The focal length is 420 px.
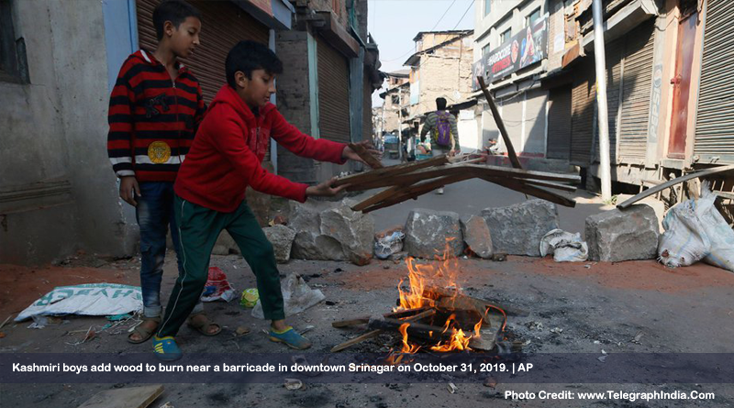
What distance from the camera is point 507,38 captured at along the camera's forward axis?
73.5 ft

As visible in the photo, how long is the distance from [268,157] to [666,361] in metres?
7.58

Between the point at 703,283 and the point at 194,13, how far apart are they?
5150mm

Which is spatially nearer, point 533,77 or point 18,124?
point 18,124

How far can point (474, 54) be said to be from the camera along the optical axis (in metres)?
27.6

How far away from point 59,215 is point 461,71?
121 ft

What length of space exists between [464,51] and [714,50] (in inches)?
1278

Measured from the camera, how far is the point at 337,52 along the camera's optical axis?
13.0 m

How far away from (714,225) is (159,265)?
5.65 m

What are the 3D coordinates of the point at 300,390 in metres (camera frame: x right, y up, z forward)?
(-0.36, -1.00, 2.24)

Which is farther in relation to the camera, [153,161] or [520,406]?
[153,161]

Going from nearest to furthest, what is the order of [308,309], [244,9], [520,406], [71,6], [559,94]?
[520,406] < [308,309] < [71,6] < [244,9] < [559,94]

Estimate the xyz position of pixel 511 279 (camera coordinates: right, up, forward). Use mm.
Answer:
(1512, -787, 4363)

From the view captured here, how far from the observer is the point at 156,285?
9.50ft

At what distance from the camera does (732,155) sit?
244 inches

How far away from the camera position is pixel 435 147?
9414mm

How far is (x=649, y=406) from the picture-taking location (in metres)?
2.08

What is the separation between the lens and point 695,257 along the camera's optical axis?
4.74 metres

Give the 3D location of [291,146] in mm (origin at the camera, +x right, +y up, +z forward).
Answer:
(-537, 410, 2961)

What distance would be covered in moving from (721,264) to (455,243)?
2.89m

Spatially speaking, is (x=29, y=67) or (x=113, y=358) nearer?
(x=113, y=358)

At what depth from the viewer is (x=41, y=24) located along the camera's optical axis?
4.13 m

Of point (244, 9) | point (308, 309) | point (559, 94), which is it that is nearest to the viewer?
point (308, 309)
